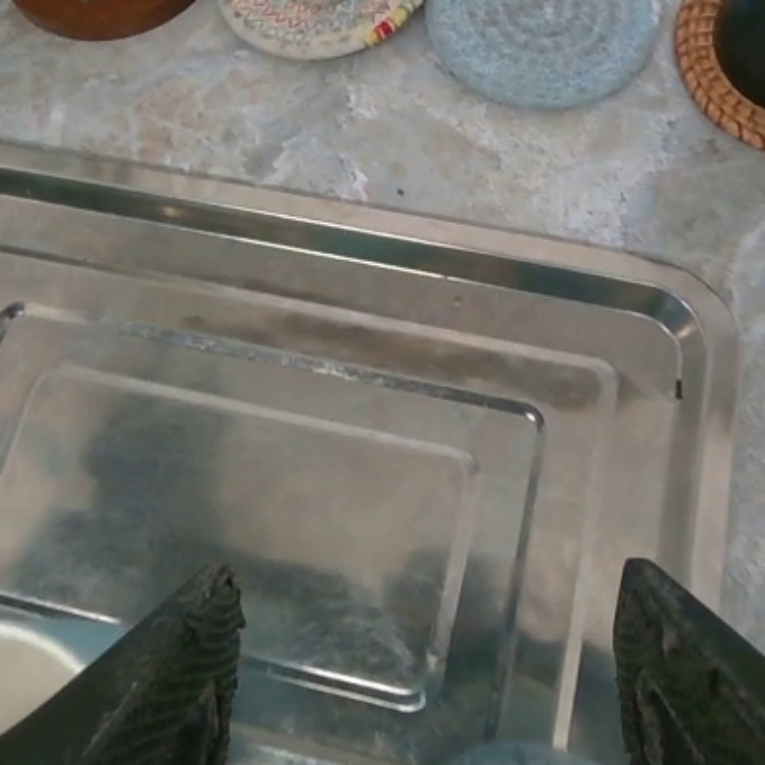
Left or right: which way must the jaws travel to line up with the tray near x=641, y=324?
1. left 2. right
2. right
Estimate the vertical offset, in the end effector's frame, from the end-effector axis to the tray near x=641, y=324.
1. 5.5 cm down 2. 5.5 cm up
1. 5.5 cm down
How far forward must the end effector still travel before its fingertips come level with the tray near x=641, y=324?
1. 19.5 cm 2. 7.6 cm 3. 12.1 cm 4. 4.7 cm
1. 19.5 cm
